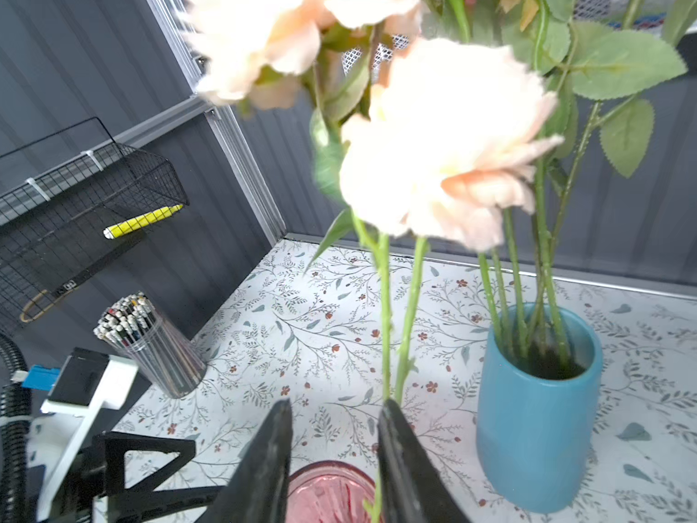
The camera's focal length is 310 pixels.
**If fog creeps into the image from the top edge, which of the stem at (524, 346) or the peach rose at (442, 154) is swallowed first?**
the peach rose

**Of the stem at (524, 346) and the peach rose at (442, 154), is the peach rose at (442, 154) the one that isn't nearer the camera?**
no

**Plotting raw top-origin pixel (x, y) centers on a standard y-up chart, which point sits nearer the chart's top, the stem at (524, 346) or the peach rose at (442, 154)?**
the stem

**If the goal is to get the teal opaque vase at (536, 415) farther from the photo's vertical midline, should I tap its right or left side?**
left

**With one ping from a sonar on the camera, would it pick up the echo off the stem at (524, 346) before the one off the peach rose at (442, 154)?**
no

